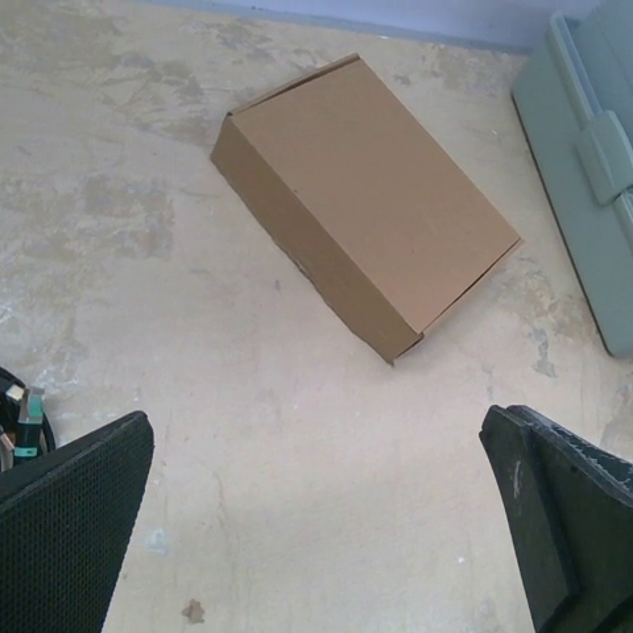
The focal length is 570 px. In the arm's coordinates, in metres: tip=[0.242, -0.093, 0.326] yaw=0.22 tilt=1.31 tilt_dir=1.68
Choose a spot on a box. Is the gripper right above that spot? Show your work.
Box: at (361, 198)
Where the gripper would land: (183, 529)
Error right in the picture ~ 0.113 m
Error up in the picture ~ 0.282 m
Picture right, in the arm's axes = (cos(yaw), sin(yaw)) = (cos(0.22), sin(0.22)) = (0.976, 0.218)
Picture up, in the arm's axes = (-sin(yaw), cos(yaw)) = (-0.218, 0.976)
Move = error right * picture right + error up * picture up = 0.113 * (0.976, 0.218) + 0.282 * (-0.218, 0.976) = (0.049, 0.300) m
Goal = tip + move = (0.242, -0.093) + (0.049, 0.300) = (0.291, 0.207) m
Length of the move = sqrt(0.049**2 + 0.300**2) = 0.304 m
Lined up (within 0.02 m)? 0.304 >= 0.02, so no
